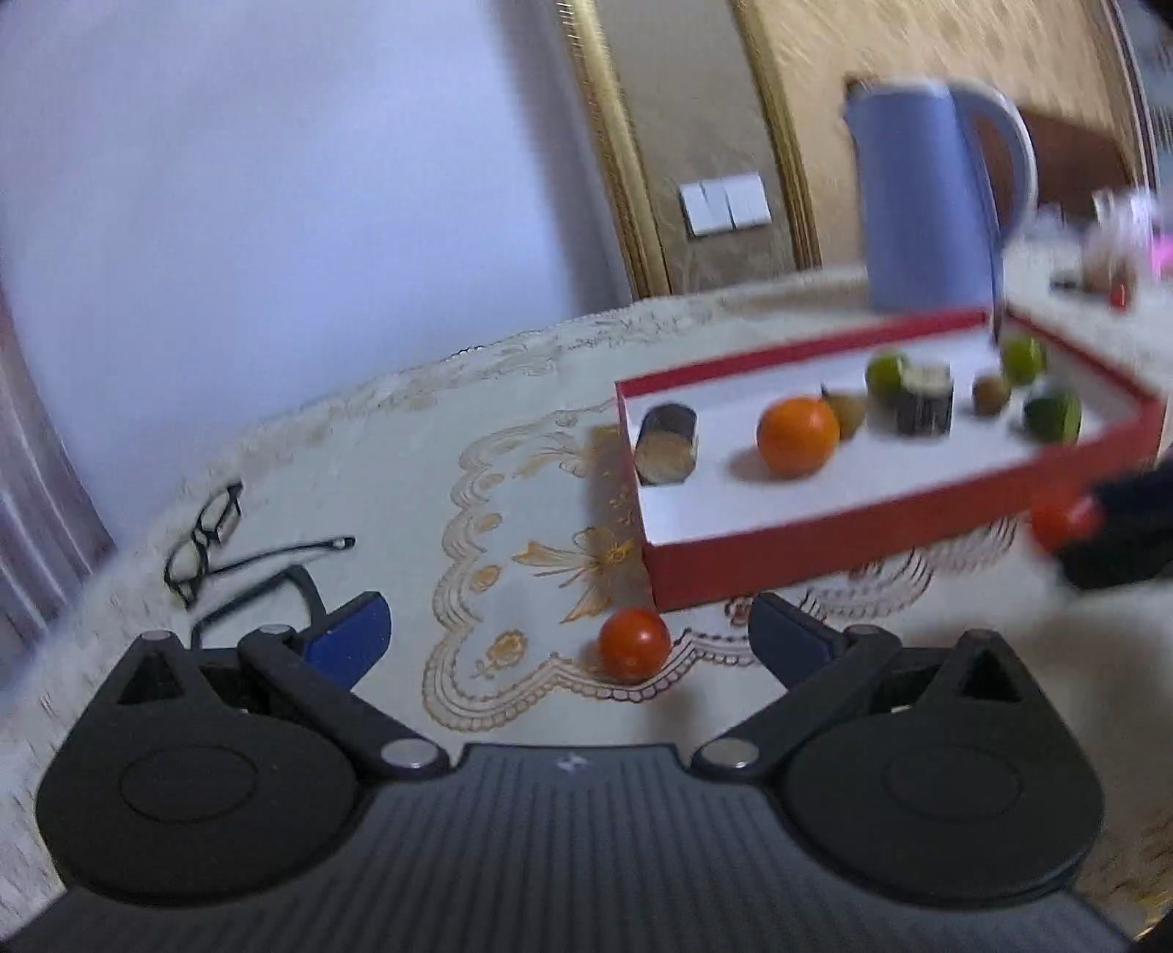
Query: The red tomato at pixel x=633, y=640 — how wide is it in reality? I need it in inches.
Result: 1.0
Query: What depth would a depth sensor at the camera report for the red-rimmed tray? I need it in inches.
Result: 7.0
